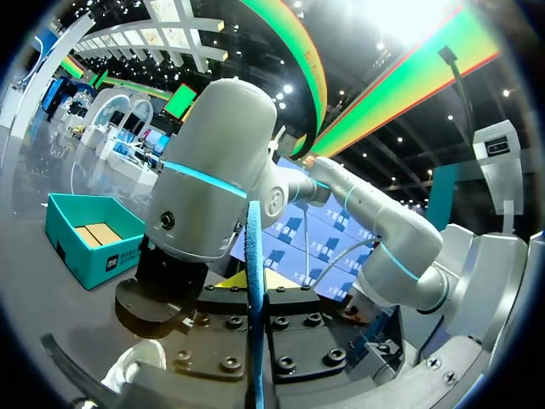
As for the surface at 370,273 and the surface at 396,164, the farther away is the surface at 396,164.
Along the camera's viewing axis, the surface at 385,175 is 20.5ft out.
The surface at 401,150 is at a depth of 15.1ft.
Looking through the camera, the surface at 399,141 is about 14.2ft away.
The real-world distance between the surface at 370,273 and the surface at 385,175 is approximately 25.5ft.
